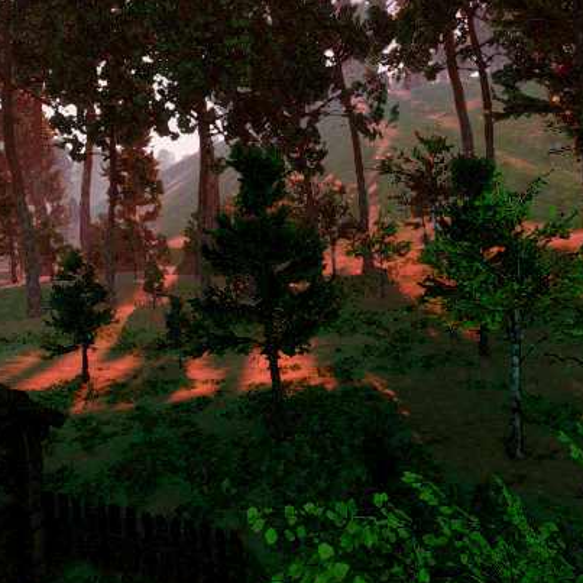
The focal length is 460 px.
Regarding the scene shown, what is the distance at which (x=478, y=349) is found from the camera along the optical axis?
847 inches

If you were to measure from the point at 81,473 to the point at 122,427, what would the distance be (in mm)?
2363

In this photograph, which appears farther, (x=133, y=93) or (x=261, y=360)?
(x=133, y=93)

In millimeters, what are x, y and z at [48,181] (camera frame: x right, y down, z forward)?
(-38051, -17403, 71077)

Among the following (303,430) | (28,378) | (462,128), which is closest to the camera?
(303,430)

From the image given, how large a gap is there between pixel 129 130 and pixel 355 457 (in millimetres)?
30490

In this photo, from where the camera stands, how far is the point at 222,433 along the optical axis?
15.7 m

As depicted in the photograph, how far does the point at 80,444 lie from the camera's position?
16.3 metres

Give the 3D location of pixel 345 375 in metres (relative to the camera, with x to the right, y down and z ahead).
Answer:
(2.19, 3.31, 19.54)

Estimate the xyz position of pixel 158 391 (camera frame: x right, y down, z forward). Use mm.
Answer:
(-5657, 4114, 20521)

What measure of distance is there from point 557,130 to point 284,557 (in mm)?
63648

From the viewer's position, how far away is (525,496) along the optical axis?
1204 centimetres

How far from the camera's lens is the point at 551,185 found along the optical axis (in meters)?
45.1

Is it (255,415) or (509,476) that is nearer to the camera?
(509,476)

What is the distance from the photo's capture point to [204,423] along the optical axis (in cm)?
1667

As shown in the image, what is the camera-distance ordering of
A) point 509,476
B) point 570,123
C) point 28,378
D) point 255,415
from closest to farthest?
point 509,476 → point 255,415 → point 28,378 → point 570,123

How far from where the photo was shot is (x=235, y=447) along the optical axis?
1472cm

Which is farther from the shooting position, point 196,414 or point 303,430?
point 196,414

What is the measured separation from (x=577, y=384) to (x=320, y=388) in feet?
31.5

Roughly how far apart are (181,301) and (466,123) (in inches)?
1143

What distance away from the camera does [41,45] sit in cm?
3488

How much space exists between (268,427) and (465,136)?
32.7 meters

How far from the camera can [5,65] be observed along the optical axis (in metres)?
32.8
